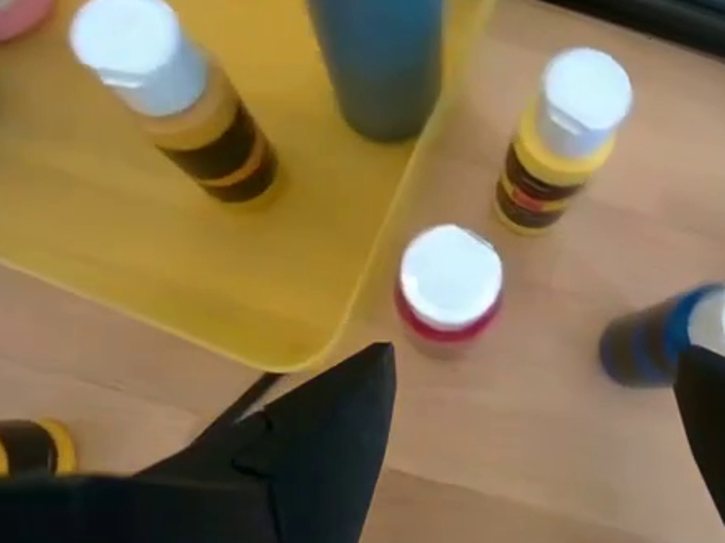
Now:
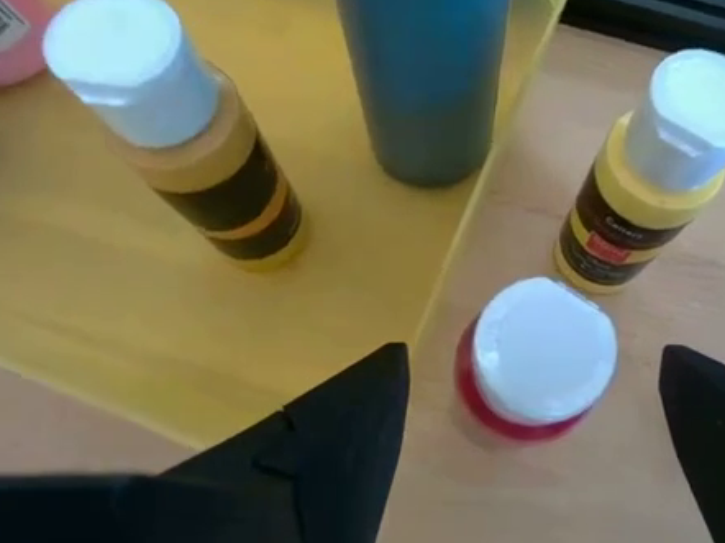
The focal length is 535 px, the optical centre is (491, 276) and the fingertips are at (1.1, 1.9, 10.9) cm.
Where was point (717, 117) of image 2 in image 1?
[592, 105]
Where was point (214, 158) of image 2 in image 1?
[204, 124]
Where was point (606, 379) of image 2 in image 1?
[493, 295]
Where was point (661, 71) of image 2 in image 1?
[550, 67]
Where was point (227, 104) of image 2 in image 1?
[213, 79]
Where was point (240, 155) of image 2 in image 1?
[226, 120]
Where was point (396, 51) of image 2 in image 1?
[353, 38]
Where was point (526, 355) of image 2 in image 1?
[436, 279]
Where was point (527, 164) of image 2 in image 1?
[472, 124]
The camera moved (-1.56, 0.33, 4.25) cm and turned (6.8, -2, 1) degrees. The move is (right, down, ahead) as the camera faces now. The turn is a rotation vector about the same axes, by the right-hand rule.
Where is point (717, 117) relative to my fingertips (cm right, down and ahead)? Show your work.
Same point in image 1: (592, 105)
Lens distortion: small
With the camera's turn undone = (592, 105) rotated by (-6.8, 2, -1) degrees = (606, 170)
Shift in x = 606 - 717 = -111 px
Pixels from centre = 606 - 491 = 115 px
Depth = (focal length * move right - pixels from centre * move ahead) / shift = (535 * (-1.56) - 115 * 4.25) / (-111) = (-834.6 - 488.75) / (-111) = -1323.35 / (-111) = 11.9 cm
Right of the camera = (x - centre x) * depth / focal length = (717 - 491) * 11.9 / 535 = 5.0 cm
Down from the camera = (y - centre y) * depth / focal length = (117 - 276) * 11.9 / 535 = -3.5 cm
From the fingertips = (right, down, depth) - fingertips = (5.0, -3.5, 11.9) - (1.1, 1.9, 10.9) = (3.9, -5.4, 1.0) cm
Between the fingers? no
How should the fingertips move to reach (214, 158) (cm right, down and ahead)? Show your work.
Same point in image 1: (204, 124)
Lens distortion: small
With the camera's turn undone = (204, 124) rotated by (-6.8, 2, -1) degrees = (232, 197)
Shift in y = 197 - 158 = 39 px
Pixels from centre = 197 - 276 = -79 px
Depth = (focal length * move down - pixels from centre * move ahead) / shift = (535 * 0.33 - (-79) * 4.25) / 39 = (176.55 - (-335.75)) / 39 = 512.3 / 39 = 13.1 cm
Right of the camera = (x - centre x) * depth / focal length = (214 - 491) * 13.1 / 535 = -6.8 cm
Down from the camera = (y - centre y) * depth / focal length = (158 - 276) * 13.1 / 535 = -2.9 cm
From the fingertips = (right, down, depth) - fingertips = (-6.8, -2.9, 13.1) - (1.1, 1.9, 10.9) = (-7.9, -4.8, 2.2) cm
Between the fingers? no
